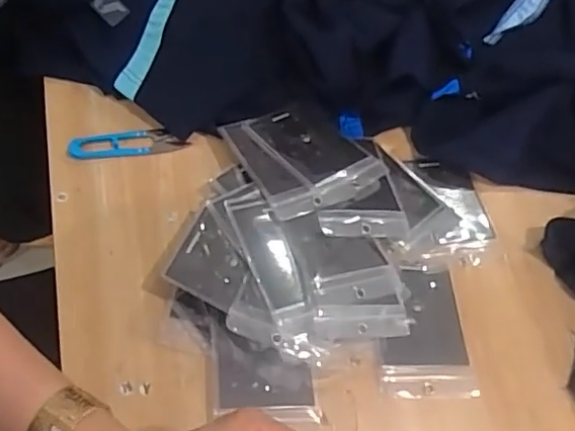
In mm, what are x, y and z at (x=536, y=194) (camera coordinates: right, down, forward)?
(258, -22, 634)

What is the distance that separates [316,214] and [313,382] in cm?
14.8

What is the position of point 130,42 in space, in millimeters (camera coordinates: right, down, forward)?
(-164, -180, 594)

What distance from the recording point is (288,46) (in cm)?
59.1

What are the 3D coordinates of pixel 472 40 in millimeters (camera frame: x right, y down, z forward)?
(185, -176, 603)

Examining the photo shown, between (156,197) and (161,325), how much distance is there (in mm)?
125

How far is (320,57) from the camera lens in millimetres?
582

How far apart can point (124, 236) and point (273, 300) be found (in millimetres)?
160

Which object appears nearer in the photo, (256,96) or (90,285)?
(90,285)

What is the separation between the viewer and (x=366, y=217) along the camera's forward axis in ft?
1.83

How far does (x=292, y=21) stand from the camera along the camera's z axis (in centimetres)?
58.5

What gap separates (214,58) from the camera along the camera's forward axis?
0.61 m

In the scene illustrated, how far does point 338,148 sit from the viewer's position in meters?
0.59

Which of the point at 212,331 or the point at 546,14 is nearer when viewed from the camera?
the point at 212,331

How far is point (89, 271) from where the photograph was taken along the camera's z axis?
524mm

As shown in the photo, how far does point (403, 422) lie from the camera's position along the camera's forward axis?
510 mm

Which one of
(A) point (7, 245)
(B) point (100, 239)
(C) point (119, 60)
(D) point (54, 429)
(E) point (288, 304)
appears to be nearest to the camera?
(D) point (54, 429)

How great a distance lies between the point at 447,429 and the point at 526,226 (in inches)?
8.94

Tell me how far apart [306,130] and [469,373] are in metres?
0.27

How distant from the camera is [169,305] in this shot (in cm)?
51.8

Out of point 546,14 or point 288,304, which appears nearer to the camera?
point 288,304

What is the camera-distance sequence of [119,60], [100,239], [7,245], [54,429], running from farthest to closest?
[7,245]
[119,60]
[100,239]
[54,429]

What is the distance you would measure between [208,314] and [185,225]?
92mm
